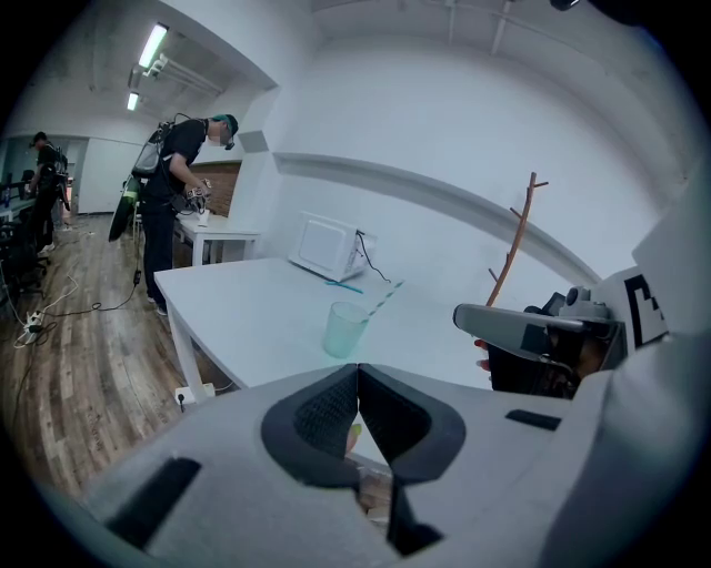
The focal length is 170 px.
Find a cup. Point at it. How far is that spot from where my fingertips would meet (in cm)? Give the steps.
Where the fingertips would meet: pixel (366, 360), depth: about 11.0 cm
Cup: pixel (347, 327), depth: about 28.7 cm
Ahead = object depth - fingertip depth = 28.7 - 11.0 = 17.7 cm
Right of the fingertips: about -2.2 cm
Down from the fingertips: about 2.4 cm
Straight-line distance = sqrt(ahead^2 + right^2 + down^2) = sqrt(17.7^2 + (-2.2)^2 + 2.4^2) = 18.0 cm
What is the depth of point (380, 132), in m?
0.913
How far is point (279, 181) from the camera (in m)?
1.363
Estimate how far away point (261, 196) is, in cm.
131.6
